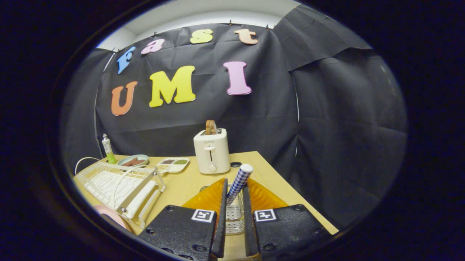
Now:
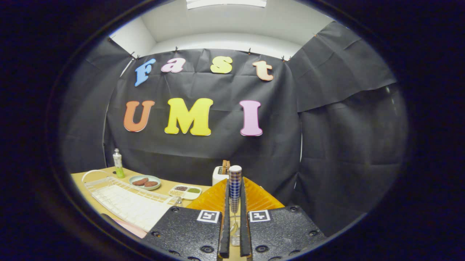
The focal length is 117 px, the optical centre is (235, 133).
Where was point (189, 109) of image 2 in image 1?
[170, 79]
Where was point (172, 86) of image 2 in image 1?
[153, 63]
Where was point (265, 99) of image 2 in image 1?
[251, 60]
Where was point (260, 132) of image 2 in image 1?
[249, 91]
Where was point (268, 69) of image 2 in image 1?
[251, 35]
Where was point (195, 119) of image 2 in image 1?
[178, 87]
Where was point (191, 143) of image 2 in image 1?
[177, 111]
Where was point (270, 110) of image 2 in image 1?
[258, 69]
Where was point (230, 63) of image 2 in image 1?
[210, 33]
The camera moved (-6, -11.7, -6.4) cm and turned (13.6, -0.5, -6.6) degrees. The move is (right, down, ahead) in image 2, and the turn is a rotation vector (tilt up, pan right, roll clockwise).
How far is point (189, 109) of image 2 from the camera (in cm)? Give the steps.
In image 1: (170, 79)
Lens distortion: too large to triangulate
Depth ≈ 80.7 cm
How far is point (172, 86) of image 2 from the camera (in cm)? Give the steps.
In image 1: (153, 63)
Lens distortion: too large to triangulate
Depth ≈ 78.9 cm
